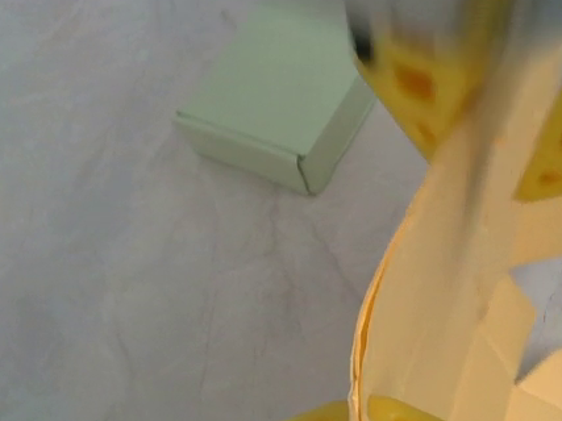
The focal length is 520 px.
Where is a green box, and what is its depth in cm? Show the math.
Location: (282, 101)
Endpoints: (221, 54), (355, 132)
Size in the image = sqrt((355 - 221)^2 + (132 - 54)^2) = 155 px
Physical size ≈ 11.1 cm
Depth = focal length * physical size / size in the image = 520 * 11.1 / 155 = 37.2 cm
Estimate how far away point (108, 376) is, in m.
0.315
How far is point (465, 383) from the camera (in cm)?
26.8
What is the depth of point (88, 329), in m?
0.331
